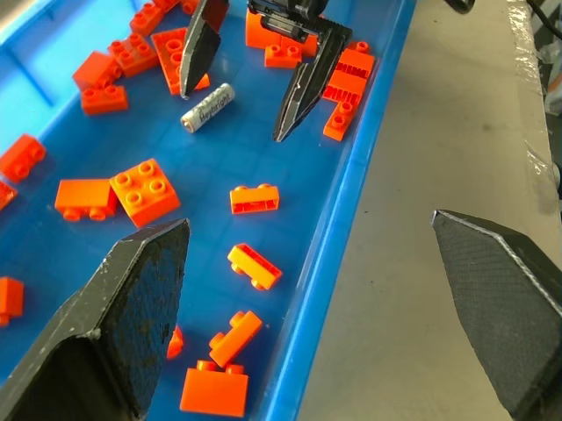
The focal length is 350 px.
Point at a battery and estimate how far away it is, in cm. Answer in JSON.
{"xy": [199, 114], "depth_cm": 24.4}
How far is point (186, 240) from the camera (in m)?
0.10
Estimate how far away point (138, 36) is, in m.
0.27
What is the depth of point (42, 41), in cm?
21.9
